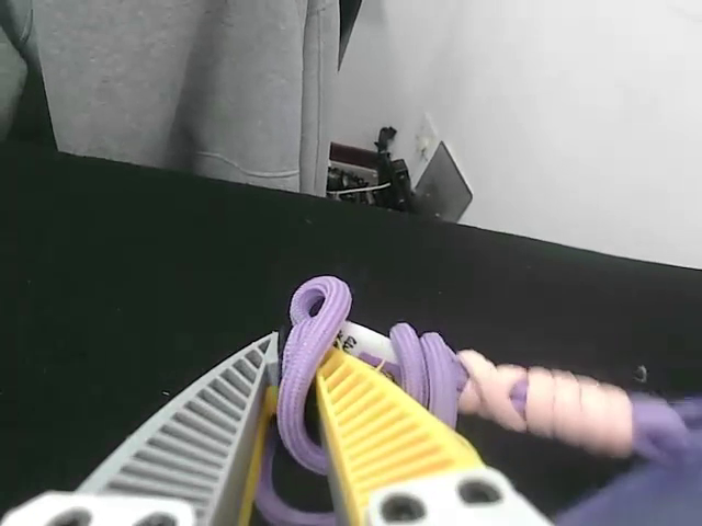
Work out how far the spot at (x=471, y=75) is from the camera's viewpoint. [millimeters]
about 1419 mm

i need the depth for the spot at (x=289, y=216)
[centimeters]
about 46.1 cm

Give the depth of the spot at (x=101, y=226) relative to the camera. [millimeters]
about 385 mm

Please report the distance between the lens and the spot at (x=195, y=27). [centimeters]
about 53.5 cm

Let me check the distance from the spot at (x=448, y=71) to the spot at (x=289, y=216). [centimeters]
about 127.9 cm

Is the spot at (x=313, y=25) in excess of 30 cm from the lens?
yes

